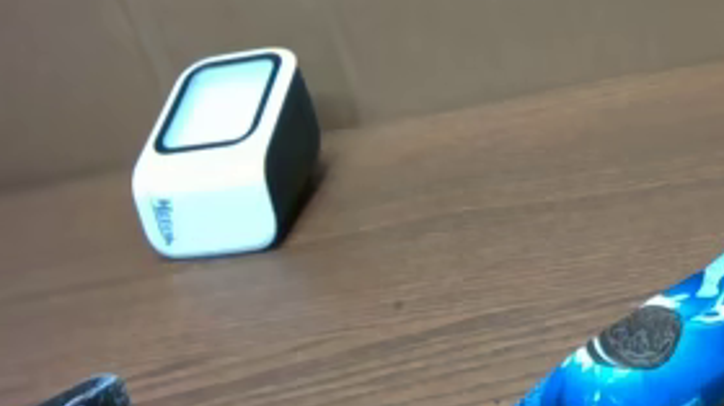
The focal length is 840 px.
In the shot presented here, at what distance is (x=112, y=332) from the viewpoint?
51.8 centimetres

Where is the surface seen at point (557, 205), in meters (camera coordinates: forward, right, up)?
(0.479, 0.113, -0.002)

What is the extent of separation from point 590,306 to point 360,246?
16.1 cm

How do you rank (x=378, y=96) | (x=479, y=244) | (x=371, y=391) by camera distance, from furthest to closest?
(x=378, y=96), (x=479, y=244), (x=371, y=391)

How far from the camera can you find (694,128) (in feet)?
1.655

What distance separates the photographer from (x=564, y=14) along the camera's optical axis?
0.591 meters

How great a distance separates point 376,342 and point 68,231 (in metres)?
0.316

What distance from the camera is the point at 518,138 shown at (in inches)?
22.43

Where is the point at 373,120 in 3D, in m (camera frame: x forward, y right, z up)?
(0.670, 0.011, 0.066)

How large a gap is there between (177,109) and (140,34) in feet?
0.427

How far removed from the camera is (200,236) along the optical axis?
1.800 ft

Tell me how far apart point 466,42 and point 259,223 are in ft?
0.684

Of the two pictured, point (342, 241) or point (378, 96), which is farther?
point (378, 96)

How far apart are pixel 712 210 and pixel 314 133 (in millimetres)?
283

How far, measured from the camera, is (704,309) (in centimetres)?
32.1

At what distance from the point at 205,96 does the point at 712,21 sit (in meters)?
0.358

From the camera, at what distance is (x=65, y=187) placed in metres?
0.737

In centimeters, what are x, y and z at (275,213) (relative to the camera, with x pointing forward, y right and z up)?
(52.9, -4.9, -0.5)

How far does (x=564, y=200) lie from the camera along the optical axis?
48.1 cm

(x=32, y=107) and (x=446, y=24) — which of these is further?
(x=32, y=107)

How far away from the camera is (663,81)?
1.894 feet

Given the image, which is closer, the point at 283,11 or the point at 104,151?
the point at 283,11

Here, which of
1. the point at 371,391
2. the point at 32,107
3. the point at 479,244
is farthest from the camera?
the point at 32,107
